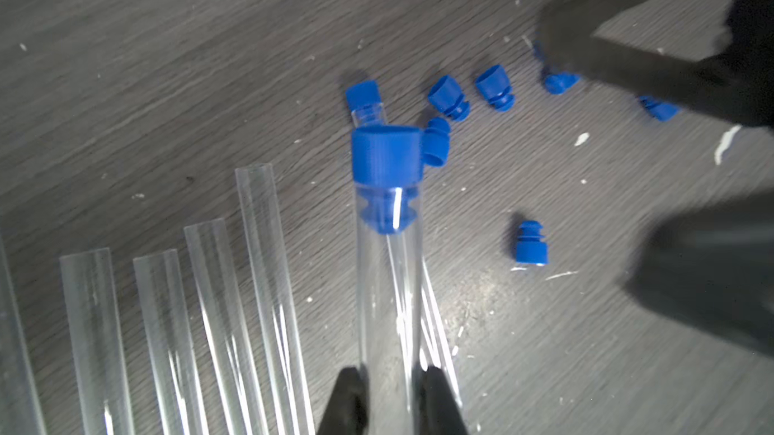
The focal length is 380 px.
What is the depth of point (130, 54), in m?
0.16
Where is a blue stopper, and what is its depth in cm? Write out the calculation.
Location: (447, 95)
Endpoints: (435, 84), (467, 116)
Apparent span = √((467 − 435)² + (116 − 84)²) = 45 px
Real span ≈ 2.2 cm
Depth = focal length × real span ÷ apparent span = 380 × 2.2 ÷ 45 = 18.6 cm
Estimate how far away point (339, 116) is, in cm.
18.0
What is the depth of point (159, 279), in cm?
15.6
